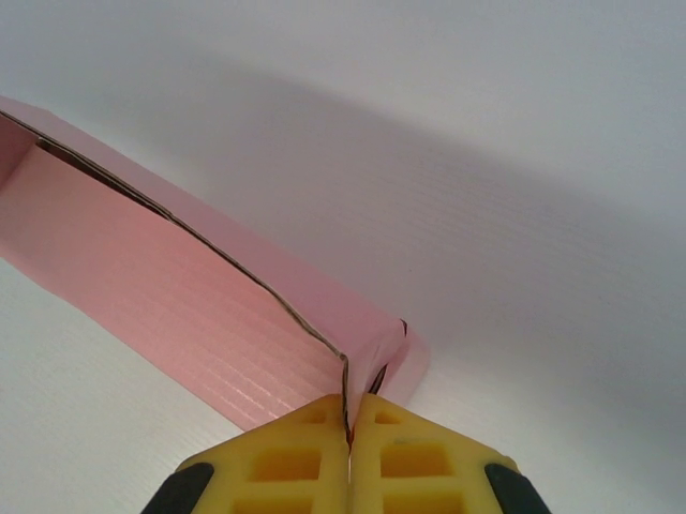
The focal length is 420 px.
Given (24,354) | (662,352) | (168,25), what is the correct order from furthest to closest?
(168,25) → (24,354) → (662,352)

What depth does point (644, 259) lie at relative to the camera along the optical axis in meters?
0.184

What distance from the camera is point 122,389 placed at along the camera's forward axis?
0.223 m

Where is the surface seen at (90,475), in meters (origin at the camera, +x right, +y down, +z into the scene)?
(-0.132, 0.114, 0.215)

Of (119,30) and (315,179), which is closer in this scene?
(315,179)

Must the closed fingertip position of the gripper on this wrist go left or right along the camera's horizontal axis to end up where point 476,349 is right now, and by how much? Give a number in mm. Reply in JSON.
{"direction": "right", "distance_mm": 59}

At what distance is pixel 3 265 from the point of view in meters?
0.265

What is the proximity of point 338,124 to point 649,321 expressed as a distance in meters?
0.179

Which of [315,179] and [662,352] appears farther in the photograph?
[315,179]

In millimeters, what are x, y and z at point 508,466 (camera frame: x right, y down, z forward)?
(25, 32, 64)

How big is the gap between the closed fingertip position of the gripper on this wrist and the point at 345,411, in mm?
13

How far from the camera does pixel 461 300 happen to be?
0.197 metres

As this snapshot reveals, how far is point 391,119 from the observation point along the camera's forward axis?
23.1 cm

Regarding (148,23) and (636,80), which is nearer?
(636,80)

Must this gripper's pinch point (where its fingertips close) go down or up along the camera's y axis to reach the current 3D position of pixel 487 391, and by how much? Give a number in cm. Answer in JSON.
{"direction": "down", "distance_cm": 2.4}

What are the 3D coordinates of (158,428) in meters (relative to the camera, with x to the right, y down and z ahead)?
(-0.096, 0.089, 0.213)

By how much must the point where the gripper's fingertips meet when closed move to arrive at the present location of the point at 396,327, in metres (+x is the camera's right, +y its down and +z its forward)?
(0.023, -0.002, 0.105)

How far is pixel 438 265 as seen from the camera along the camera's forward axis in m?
0.204

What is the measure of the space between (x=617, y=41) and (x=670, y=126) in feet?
0.177

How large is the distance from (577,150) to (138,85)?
0.894ft

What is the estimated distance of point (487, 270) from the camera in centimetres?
19.8

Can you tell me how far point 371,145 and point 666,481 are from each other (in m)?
0.197

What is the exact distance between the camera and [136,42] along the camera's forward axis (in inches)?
11.52

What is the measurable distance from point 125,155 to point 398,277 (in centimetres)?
19.3

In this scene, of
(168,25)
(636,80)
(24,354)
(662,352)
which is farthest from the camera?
(168,25)

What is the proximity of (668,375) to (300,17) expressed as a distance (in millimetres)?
274

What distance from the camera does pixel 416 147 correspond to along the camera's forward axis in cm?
22.3
